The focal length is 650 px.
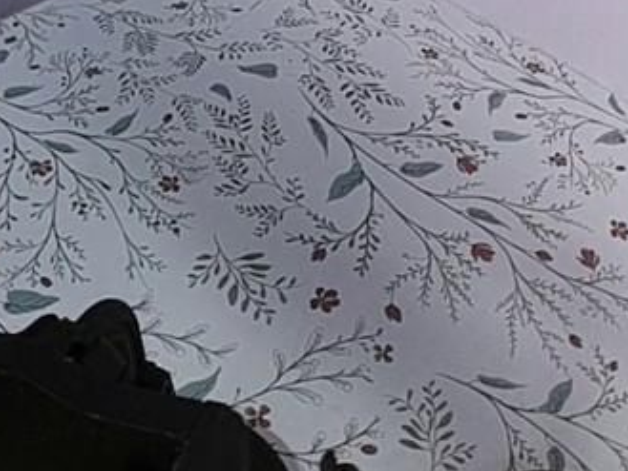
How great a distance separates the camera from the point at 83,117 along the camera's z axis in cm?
44.0

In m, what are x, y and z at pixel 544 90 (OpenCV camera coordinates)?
(0.191, -0.113, 0.502)

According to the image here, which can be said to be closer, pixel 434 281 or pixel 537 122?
pixel 434 281

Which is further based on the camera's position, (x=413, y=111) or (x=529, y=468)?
(x=413, y=111)

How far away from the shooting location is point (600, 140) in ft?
1.543

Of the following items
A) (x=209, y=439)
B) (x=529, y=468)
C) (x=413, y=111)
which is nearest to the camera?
(x=209, y=439)

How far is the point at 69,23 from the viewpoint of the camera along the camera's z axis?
1.679ft

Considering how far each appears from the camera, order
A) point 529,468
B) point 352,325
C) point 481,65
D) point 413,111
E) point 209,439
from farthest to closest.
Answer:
point 481,65 > point 413,111 > point 352,325 > point 529,468 > point 209,439

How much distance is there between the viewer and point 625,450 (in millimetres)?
317

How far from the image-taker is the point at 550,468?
311 millimetres

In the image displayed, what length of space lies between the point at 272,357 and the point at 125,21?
13.13 inches

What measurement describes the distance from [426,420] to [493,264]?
11.3cm

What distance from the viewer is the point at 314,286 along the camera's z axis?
370 millimetres

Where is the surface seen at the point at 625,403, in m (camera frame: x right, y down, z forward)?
(0.177, 0.097, 0.335)

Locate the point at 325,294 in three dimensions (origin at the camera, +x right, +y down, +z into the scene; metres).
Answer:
(0.007, 0.033, 0.368)

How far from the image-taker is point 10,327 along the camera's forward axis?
0.332 meters

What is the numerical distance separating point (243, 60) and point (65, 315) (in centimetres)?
25.4

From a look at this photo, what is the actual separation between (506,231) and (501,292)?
4.8 cm

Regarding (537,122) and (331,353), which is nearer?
(331,353)

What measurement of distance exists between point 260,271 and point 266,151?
9.7 cm

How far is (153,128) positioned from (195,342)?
0.172 metres

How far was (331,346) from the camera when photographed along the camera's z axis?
13.69 inches

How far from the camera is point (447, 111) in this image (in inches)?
18.70
